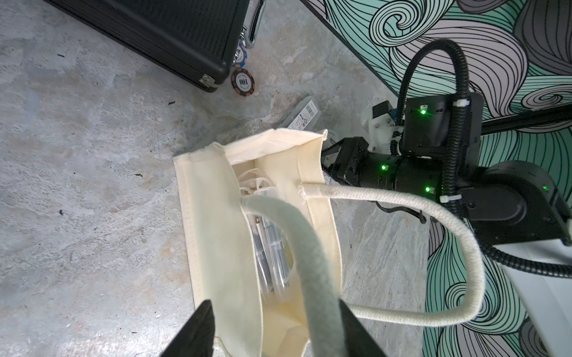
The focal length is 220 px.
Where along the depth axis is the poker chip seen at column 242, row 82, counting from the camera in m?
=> The distance from the camera to the poker chip seen at column 242, row 82 is 0.353 m.
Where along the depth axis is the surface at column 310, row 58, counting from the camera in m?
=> The distance from the camera to the surface at column 310, row 58 is 0.457 m.
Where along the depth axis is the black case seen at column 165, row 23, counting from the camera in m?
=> The distance from the camera to the black case seen at column 165, row 23 is 0.233 m.
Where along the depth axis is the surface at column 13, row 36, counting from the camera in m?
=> The distance from the camera to the surface at column 13, row 36 is 0.196 m.
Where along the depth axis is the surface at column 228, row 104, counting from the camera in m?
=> The distance from the camera to the surface at column 228, row 104 is 0.333 m.
